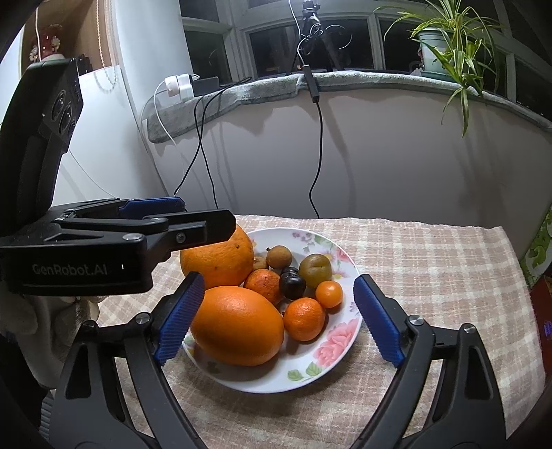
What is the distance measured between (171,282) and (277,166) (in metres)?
0.31

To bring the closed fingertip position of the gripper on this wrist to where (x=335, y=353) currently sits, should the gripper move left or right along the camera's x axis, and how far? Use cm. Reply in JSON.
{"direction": "right", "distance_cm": 4.2}

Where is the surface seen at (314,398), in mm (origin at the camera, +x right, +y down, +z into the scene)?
(30, 147, 125)

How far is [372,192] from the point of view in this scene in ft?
1.34

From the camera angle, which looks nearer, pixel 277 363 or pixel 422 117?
pixel 277 363

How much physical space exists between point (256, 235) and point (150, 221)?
17.2 cm

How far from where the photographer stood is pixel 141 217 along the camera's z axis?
150 mm

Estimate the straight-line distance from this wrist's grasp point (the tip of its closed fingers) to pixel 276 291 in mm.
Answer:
62

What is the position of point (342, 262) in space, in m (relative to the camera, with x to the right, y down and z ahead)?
(0.063, 0.043, 0.198)

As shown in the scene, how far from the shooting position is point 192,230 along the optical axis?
9.7 centimetres

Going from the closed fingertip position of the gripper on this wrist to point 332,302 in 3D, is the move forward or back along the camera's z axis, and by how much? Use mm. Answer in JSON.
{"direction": "forward", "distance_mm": 31}

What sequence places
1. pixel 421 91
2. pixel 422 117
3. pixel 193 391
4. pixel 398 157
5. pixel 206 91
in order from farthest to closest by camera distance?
pixel 206 91
pixel 398 157
pixel 422 117
pixel 421 91
pixel 193 391

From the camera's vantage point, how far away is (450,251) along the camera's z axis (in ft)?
0.67

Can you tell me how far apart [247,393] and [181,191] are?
0.57 m

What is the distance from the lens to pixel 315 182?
43.3 cm

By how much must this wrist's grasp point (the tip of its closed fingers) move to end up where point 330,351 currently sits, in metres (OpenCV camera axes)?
(0.039, 0.065, 0.007)

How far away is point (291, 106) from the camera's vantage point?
13.78 inches

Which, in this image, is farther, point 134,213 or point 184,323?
point 134,213

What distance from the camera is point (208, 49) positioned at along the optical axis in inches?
30.07

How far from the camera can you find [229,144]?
0.44 metres

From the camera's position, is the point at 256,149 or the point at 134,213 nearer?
the point at 134,213

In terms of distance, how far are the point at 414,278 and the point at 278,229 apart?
16.9 cm

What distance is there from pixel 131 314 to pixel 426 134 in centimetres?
54.9

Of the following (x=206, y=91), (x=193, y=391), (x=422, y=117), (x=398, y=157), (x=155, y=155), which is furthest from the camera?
(x=155, y=155)

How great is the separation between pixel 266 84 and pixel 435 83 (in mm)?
306

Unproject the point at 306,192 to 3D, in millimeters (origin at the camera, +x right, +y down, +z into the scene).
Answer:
(62, -56, 463)

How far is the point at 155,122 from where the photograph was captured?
17.44 inches
